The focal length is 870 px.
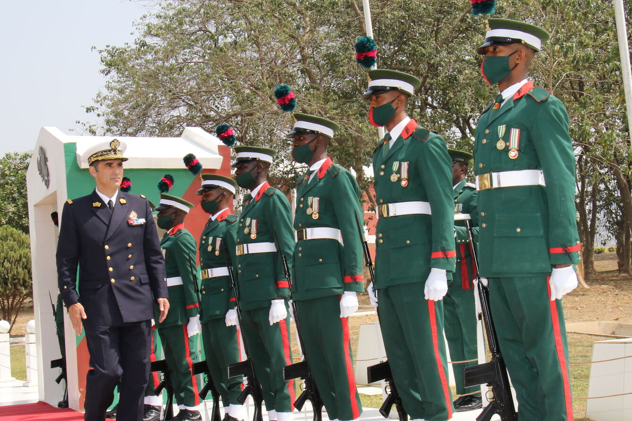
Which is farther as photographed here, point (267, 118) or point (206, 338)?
point (267, 118)

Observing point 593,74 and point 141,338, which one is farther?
point 593,74

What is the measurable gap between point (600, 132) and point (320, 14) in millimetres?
7659

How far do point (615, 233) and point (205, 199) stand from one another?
1192 inches

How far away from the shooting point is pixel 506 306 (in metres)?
3.72

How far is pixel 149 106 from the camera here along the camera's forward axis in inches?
867

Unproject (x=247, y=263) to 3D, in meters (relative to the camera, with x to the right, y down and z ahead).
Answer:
(-0.44, 0.34, 5.61)

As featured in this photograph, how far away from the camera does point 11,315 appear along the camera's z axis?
2481 centimetres

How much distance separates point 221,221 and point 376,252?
234 cm

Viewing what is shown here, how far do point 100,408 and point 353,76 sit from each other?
59.2ft

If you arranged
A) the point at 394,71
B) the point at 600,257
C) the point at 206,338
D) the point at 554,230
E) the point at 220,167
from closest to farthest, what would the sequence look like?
1. the point at 554,230
2. the point at 394,71
3. the point at 206,338
4. the point at 220,167
5. the point at 600,257

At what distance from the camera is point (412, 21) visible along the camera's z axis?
73.2 feet

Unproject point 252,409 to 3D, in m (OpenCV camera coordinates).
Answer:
(-0.55, 1.74, 7.55)

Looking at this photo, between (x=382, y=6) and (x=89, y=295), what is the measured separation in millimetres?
18485

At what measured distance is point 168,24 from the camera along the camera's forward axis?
2242 centimetres

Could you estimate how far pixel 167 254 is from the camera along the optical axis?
272 inches

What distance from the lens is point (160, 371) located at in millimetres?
7524

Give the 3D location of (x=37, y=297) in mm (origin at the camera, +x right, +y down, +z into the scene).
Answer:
(-2872, 895, 8942)

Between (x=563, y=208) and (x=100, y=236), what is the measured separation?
2.64 m

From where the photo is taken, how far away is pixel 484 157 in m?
3.84

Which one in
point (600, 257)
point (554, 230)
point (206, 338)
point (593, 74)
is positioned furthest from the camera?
point (600, 257)

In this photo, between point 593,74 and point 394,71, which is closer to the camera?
point 394,71

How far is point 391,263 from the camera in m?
4.28
